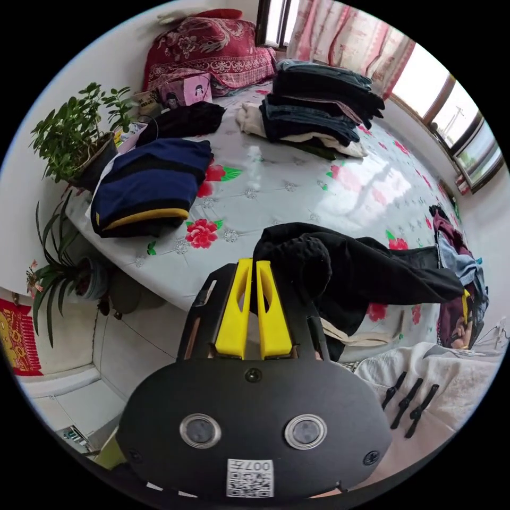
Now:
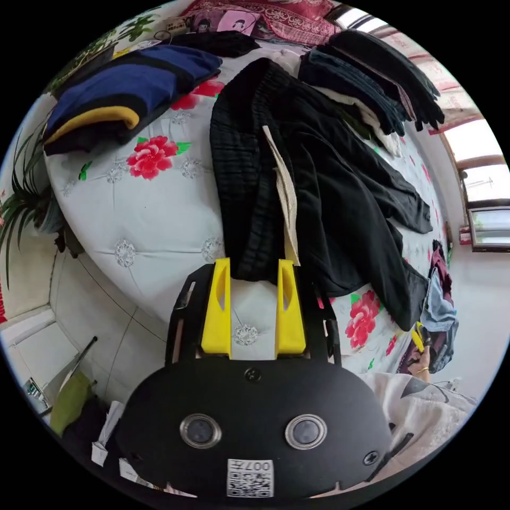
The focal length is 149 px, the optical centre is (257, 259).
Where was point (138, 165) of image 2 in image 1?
[195, 240]
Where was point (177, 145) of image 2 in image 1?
[215, 223]
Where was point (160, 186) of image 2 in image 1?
[216, 251]
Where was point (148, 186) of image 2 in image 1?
[208, 252]
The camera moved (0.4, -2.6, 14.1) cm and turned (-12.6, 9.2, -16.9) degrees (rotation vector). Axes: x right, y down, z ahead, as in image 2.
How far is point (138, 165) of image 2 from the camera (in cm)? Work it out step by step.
In image 1: (195, 240)
Lens distortion: too large to triangulate
Depth ≈ 14.9 cm
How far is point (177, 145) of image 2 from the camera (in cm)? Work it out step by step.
In image 1: (215, 223)
Lens distortion: too large to triangulate
Depth ≈ 16.6 cm
